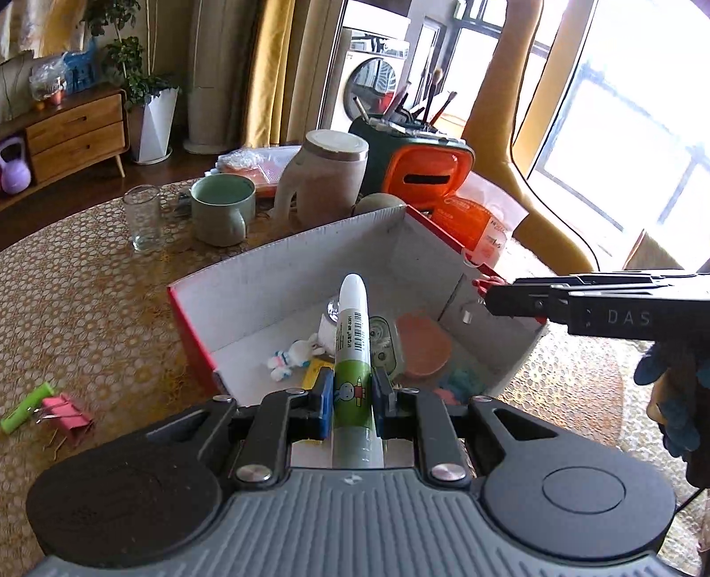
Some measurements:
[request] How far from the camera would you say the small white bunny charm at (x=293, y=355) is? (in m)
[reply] 0.30
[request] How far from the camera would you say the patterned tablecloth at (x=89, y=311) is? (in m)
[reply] 0.30
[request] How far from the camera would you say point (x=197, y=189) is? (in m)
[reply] 0.38
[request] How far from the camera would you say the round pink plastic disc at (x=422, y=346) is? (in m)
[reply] 0.33
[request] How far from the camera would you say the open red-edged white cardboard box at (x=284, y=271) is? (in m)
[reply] 0.30
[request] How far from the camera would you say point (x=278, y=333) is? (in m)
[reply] 0.34
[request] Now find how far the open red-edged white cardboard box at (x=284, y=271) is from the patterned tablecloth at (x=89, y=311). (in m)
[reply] 0.25
